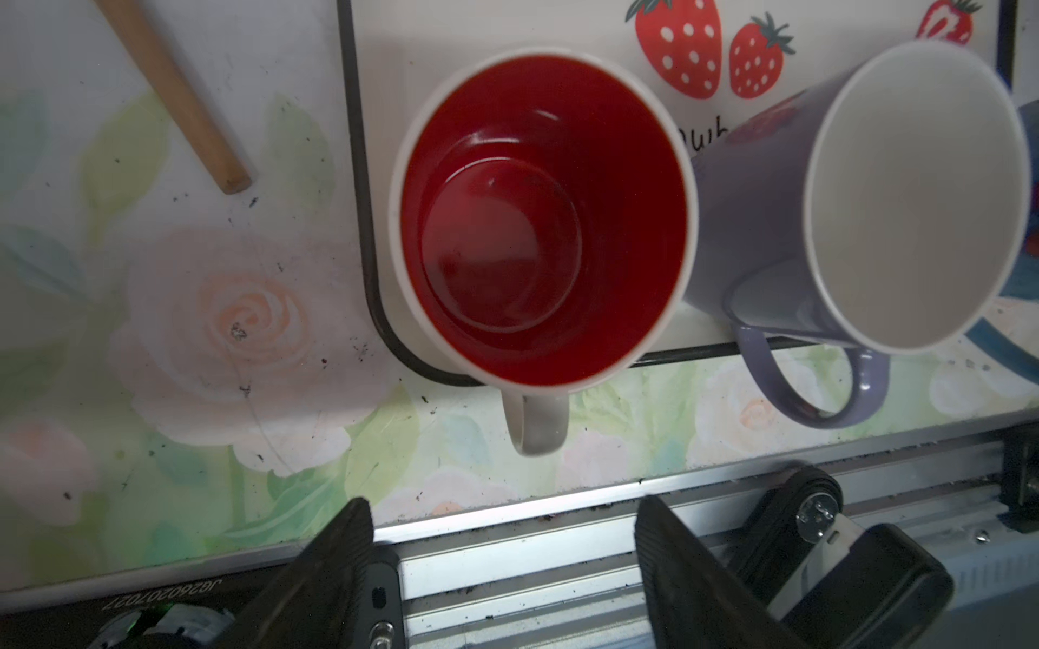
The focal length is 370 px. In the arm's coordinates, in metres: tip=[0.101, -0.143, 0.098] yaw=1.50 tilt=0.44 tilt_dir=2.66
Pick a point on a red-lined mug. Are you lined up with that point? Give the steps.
Red-lined mug: at (543, 185)
Spot straight below the gripper: (469, 410)
Offset right in the picture ≈ 0.032 m
Offset up in the picture ≈ 0.100 m
Picture right, in the arm's axes = (cos(yaw), sin(yaw)) = (cos(1.50), sin(1.50)) = (0.071, 0.997)
Picture up, in the arm's axes = (-sin(yaw), cos(yaw)) = (-0.997, 0.071)
Move = offset right × picture right + offset up × picture up = 0.032 × (0.071, 0.997) + 0.100 × (-0.997, 0.071) = (-0.097, 0.039) m
New position = tip + move = (0.101, -0.143) + (-0.097, 0.039) = (0.004, -0.104) m
Length of the move = √((-0.097)² + 0.039²) = 0.105 m
Lined up (within 0.02 m)? 0.105 ≥ 0.02, so no
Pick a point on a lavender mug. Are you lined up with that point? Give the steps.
Lavender mug: at (863, 194)
Spot straight below the gripper: (469, 410)
Offset right in the picture ≈ 0.160 m
Offset up in the picture ≈ 0.093 m
Picture right, in the arm's axes = (cos(yaw), sin(yaw)) = (cos(1.50), sin(1.50)) = (0.071, 0.997)
Picture up, in the arm's axes = (-sin(yaw), cos(yaw)) = (-0.997, 0.071)
Move = offset right × picture right + offset up × picture up = 0.160 × (0.071, 0.997) + 0.093 × (-0.997, 0.071) = (-0.081, 0.166) m
New position = tip + move = (0.101, -0.143) + (-0.081, 0.166) = (0.020, 0.023) m
Length of the move = √((-0.081)² + 0.166²) = 0.185 m
Lined up (within 0.02 m)? 0.185 ≥ 0.02, so no
